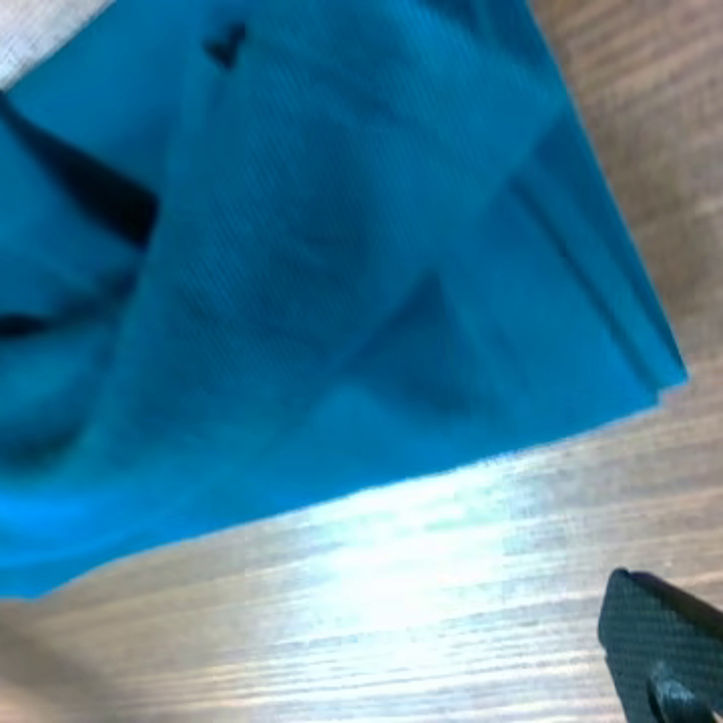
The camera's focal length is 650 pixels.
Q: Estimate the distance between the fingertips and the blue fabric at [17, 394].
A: 0.14 m
